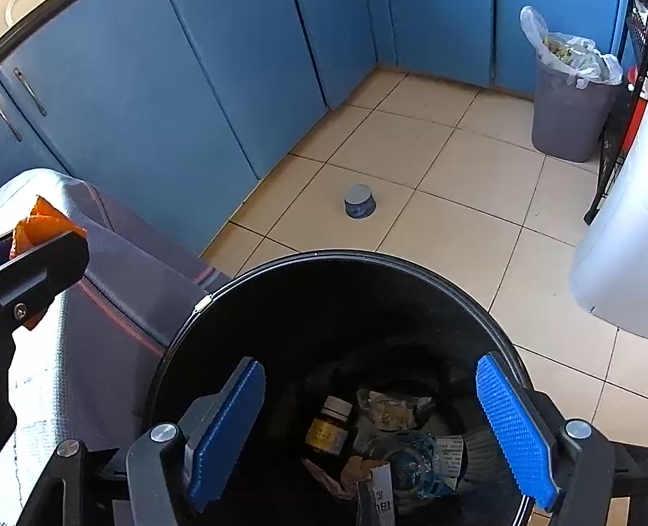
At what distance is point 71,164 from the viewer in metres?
0.551

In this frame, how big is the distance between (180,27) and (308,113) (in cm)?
53.6

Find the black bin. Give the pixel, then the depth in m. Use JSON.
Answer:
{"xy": [183, 336], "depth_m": 0.212}

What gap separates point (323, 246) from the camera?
2.931 feet

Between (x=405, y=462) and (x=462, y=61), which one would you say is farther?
(x=462, y=61)

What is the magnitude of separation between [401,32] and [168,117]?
867 mm

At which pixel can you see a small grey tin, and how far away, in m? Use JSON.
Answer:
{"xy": [361, 202], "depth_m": 0.886}

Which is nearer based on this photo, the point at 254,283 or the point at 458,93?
the point at 254,283

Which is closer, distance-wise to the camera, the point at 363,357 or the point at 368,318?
the point at 368,318

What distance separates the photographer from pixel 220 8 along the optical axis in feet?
2.146

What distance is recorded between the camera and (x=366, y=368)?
0.346 metres

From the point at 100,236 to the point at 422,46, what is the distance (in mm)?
1233

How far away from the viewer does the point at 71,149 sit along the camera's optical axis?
54.0 centimetres

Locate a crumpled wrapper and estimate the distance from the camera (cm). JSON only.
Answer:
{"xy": [395, 410], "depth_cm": 33.9}

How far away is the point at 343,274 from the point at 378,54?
50.98 inches

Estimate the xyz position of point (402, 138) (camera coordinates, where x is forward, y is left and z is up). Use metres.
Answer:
(1.042, -0.232, 0.382)

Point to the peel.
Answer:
(39,222)

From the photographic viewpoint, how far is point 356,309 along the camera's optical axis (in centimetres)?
25.3

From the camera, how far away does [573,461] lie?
0.057 meters

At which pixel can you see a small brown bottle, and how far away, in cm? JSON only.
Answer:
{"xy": [330, 430], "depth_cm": 34.7}

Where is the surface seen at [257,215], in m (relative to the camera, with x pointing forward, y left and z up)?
(1.004, 0.189, 0.132)

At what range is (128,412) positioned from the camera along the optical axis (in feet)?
0.579

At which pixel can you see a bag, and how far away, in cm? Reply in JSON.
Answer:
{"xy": [598, 66], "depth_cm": 59.2}
